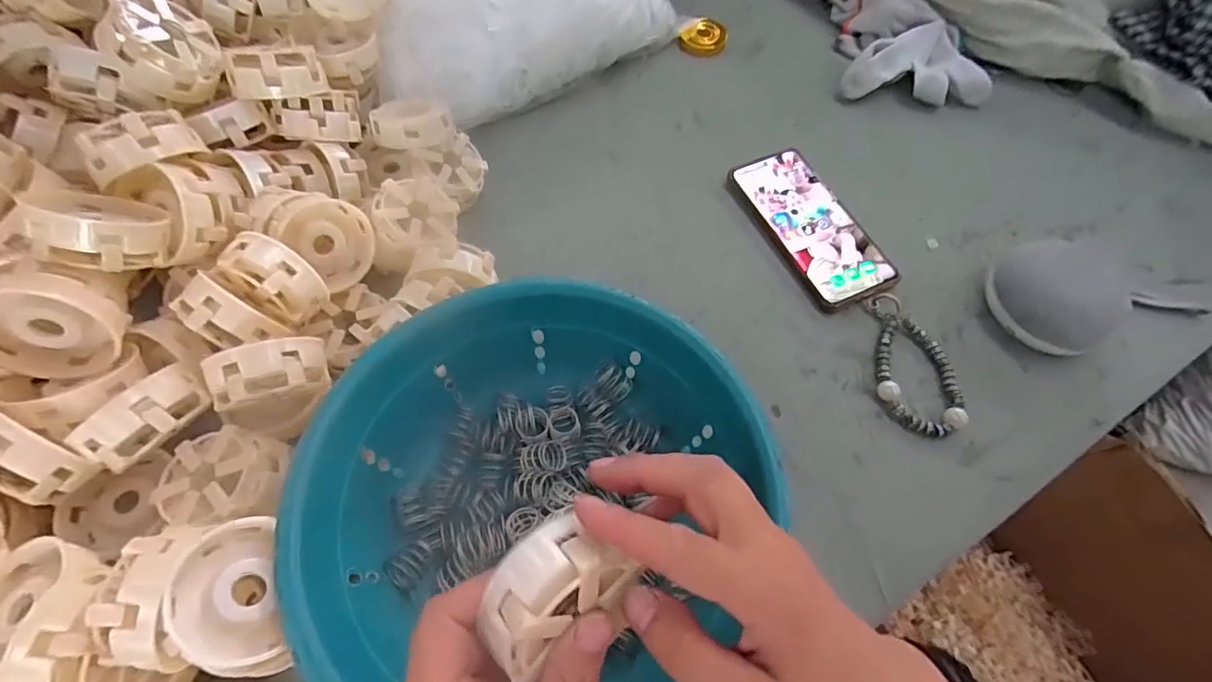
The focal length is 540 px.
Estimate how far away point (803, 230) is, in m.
0.485
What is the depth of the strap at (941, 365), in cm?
42.8
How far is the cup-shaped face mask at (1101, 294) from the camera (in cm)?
44.8
